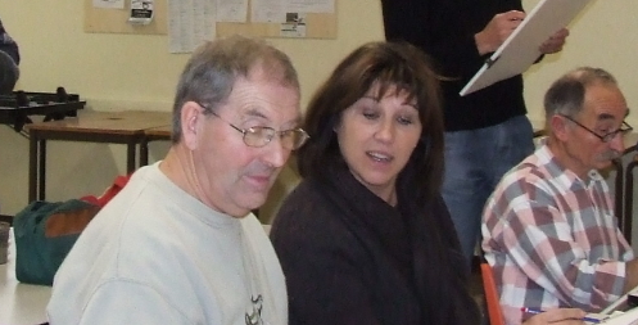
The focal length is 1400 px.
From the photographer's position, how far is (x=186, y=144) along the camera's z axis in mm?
1859

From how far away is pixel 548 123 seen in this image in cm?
326

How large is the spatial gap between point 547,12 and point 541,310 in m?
1.08

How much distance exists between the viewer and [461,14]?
4.38 m

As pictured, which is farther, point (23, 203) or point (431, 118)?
point (23, 203)

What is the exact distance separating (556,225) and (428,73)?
665mm

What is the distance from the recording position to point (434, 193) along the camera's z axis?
264 cm

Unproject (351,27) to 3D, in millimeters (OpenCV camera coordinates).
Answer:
(156, -668, 7027)

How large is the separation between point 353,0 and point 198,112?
17.1 feet

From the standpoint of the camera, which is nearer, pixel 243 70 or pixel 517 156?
pixel 243 70

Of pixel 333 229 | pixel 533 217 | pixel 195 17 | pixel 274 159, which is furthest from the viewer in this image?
pixel 195 17

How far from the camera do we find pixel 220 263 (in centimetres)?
185

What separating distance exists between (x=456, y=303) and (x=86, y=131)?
433 cm

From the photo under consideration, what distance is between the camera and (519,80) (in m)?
4.48

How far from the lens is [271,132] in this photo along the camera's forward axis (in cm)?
184

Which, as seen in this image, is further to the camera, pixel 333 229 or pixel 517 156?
pixel 517 156

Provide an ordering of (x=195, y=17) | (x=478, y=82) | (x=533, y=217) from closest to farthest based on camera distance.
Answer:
1. (x=533, y=217)
2. (x=478, y=82)
3. (x=195, y=17)

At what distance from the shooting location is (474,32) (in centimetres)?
438

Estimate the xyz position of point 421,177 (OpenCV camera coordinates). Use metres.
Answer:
(0.19, 0.03, 2.62)

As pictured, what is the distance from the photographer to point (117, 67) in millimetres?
7537

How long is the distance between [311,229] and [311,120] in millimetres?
236

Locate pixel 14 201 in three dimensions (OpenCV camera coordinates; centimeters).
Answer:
(-170, 21, 776)

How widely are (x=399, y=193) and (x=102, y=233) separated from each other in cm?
95
